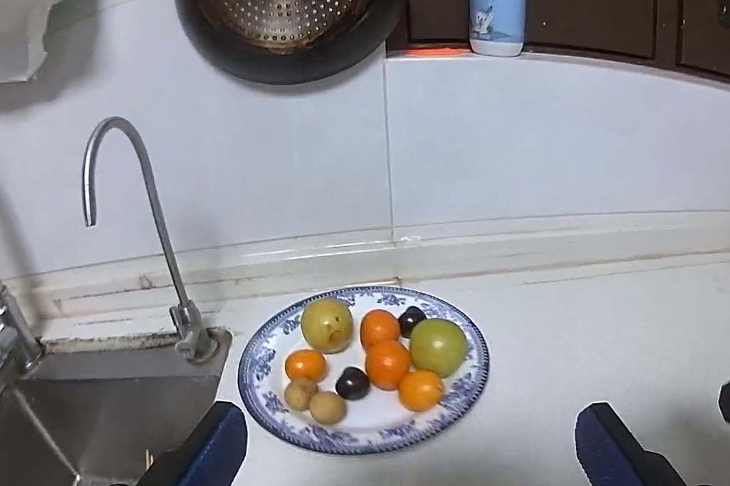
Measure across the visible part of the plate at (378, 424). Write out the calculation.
True size ≈ 21.6 cm
Edge pixels: (238, 375), (488, 365)
Size in pixels = √((488 − 238)² + (375 − 365)²) = 250 px
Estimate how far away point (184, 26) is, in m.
0.322
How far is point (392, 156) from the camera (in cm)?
44.2
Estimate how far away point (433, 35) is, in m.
0.438
